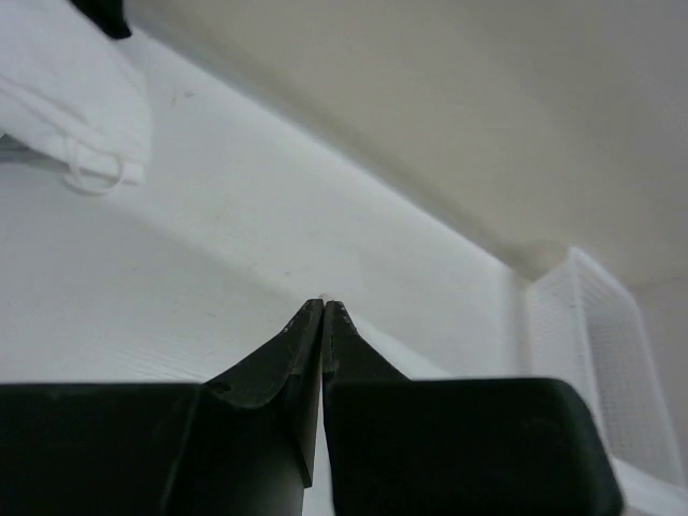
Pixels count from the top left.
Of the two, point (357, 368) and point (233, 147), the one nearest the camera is point (357, 368).
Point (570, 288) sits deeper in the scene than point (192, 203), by 10.2 inches.
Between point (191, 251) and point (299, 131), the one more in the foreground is point (191, 251).
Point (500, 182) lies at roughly 24.0 inches from the camera.
